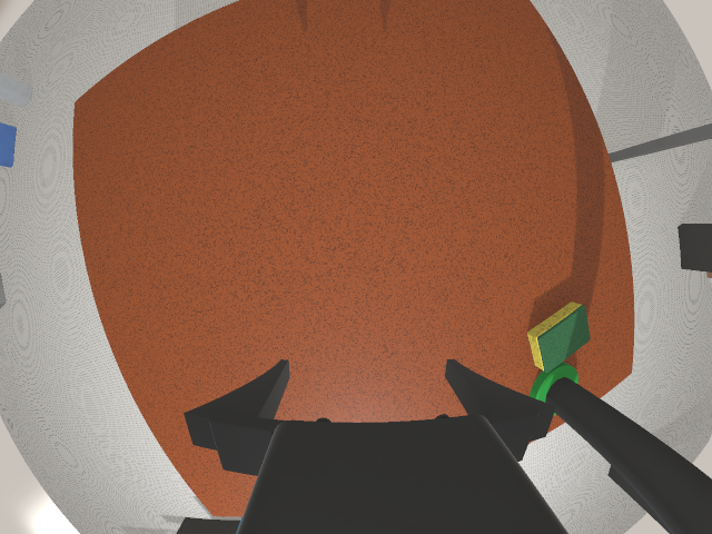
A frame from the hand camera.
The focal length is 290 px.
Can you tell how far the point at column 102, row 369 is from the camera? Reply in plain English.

996 millimeters from the camera.

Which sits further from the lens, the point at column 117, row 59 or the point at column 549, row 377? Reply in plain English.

The point at column 117, row 59, by depth.

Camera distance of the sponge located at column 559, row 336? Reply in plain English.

Maybe 311 millimeters.

